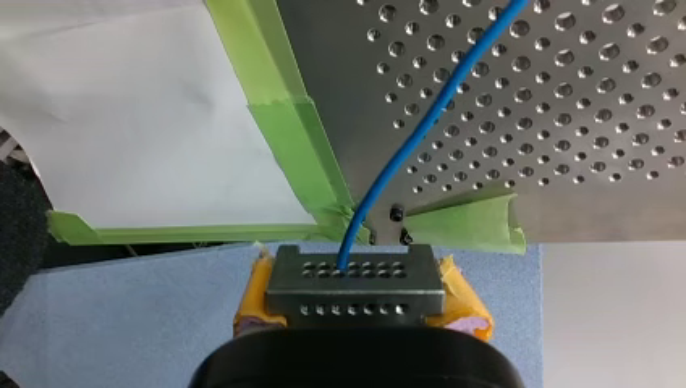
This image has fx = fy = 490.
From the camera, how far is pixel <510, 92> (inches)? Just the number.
10.5
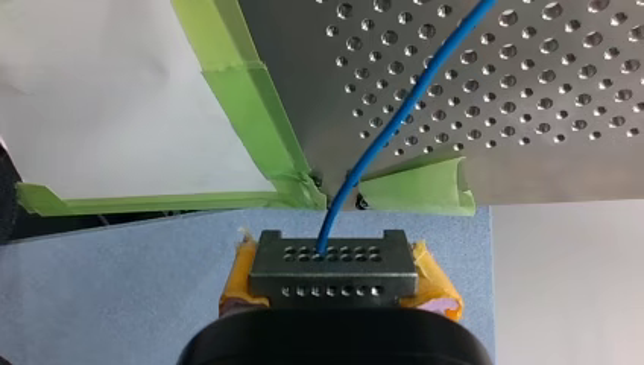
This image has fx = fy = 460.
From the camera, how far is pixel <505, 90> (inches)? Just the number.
10.7
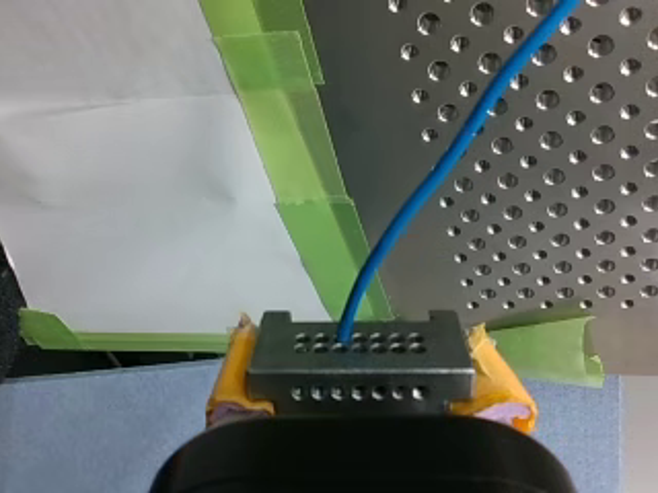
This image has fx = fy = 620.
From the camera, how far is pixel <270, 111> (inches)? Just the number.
11.5
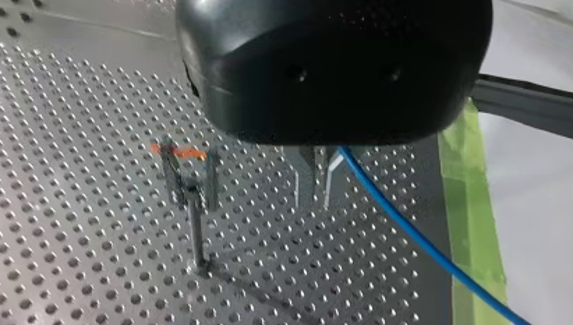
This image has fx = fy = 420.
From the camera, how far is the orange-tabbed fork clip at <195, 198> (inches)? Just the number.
10.7
